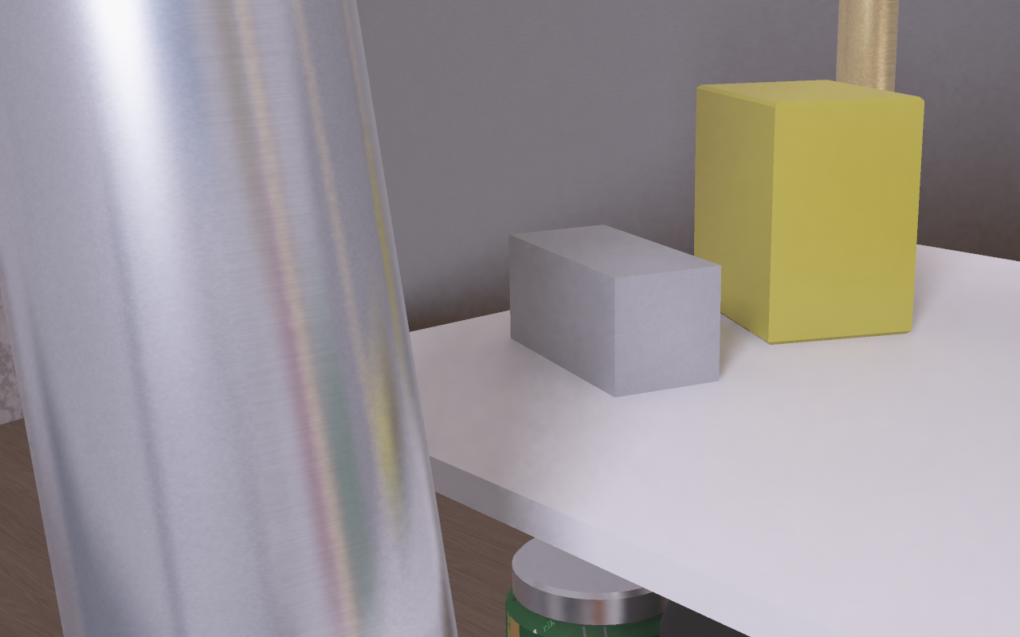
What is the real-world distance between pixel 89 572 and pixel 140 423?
0.78 inches

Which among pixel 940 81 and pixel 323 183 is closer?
pixel 323 183

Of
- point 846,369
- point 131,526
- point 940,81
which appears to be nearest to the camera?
point 131,526

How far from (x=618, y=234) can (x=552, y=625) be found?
0.27 m

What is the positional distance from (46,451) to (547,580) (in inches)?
16.77

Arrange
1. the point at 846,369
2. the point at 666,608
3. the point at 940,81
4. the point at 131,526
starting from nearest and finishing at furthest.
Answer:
the point at 131,526, the point at 846,369, the point at 666,608, the point at 940,81

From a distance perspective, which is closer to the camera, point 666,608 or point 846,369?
point 846,369

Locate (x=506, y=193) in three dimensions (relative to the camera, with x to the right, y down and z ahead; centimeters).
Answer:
(-1.0, -36.7, 413.8)

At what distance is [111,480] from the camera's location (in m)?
0.16

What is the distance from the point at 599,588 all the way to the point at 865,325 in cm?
25.0

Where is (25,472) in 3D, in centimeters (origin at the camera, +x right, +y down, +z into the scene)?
(-118.6, 37.7, 346.4)

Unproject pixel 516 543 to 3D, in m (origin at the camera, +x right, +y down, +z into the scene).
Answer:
(0.014, 0.477, 2.998)

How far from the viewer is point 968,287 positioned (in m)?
0.40

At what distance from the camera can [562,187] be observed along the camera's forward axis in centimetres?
400.1

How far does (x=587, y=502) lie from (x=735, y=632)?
0.29 metres

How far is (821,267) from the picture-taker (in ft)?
1.12

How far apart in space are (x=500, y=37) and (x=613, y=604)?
358.8 cm

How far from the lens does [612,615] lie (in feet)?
1.85

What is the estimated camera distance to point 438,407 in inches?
11.88

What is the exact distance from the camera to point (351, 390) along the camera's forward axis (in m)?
0.17

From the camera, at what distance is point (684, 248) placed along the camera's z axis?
377.8 cm

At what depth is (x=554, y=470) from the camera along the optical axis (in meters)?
0.26

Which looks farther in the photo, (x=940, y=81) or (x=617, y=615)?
(x=940, y=81)
